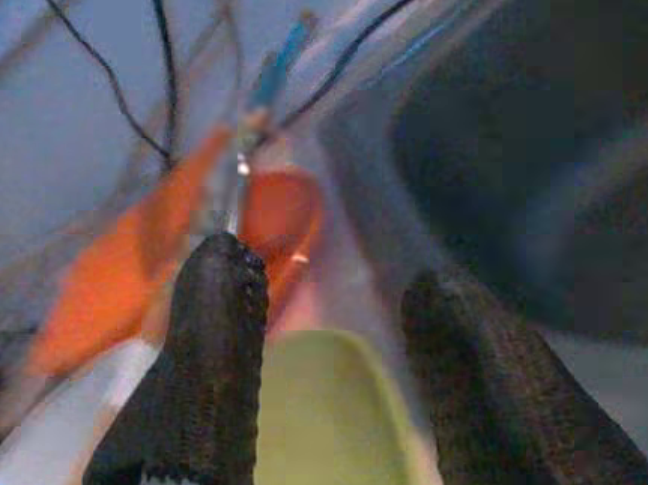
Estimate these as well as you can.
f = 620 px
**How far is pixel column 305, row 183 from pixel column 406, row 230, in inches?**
approx 4 inches

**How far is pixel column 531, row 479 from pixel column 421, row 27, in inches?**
approx 17 inches

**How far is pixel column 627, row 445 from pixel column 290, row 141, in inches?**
approx 18 inches

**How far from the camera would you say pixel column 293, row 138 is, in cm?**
50 centimetres or so.

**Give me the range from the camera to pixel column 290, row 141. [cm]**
50 centimetres or so.

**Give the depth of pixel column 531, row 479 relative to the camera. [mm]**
Its depth is about 62 millimetres.

